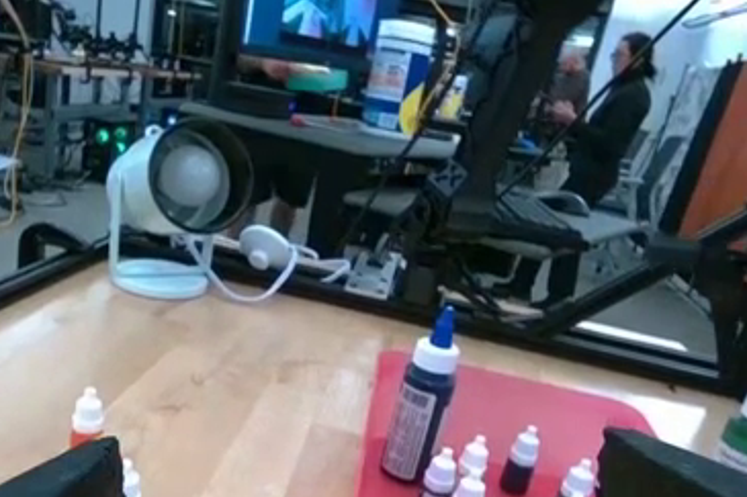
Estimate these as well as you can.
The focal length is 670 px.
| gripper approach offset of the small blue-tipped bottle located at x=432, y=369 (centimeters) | 28.0 |
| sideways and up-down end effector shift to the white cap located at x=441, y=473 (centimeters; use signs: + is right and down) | [7.6, 15.6] |
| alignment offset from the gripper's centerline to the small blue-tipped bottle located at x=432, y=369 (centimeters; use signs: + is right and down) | [7.4, 10.4] |
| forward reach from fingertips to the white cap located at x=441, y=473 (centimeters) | 24.3 |
